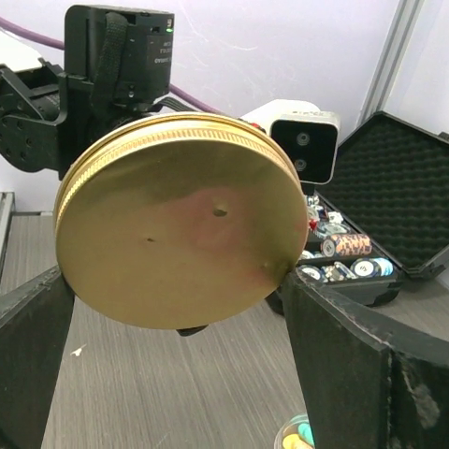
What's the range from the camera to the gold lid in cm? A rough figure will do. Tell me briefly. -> The z-distance from the camera to the gold lid is 12 centimeters.
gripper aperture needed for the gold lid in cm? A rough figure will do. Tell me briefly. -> The breadth of the gold lid is about 7 centimeters.
